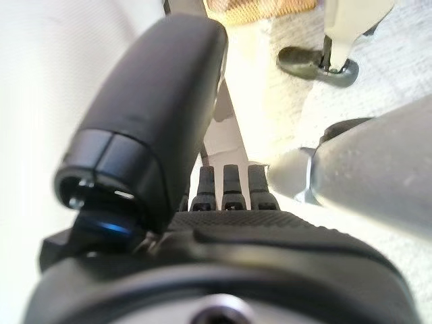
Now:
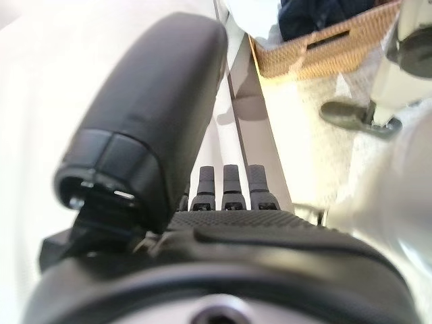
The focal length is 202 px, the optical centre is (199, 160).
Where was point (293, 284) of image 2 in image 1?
on the gripper
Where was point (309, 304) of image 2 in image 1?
on the gripper
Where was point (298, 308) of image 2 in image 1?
on the gripper
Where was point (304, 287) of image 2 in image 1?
on the gripper
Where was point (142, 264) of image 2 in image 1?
on the gripper
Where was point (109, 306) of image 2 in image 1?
on the gripper
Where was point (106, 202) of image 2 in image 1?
on the gripper
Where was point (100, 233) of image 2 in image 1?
on the gripper
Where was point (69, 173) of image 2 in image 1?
on the gripper
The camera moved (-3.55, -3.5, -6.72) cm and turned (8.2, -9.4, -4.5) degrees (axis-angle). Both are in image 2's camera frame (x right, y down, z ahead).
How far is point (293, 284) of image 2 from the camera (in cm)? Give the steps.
Match in image 1: it moves with the camera, so can't triangulate
Depth ≈ 4.9 cm
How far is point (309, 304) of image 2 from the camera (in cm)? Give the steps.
Match in image 1: it moves with the camera, so can't triangulate
Depth ≈ 4.7 cm
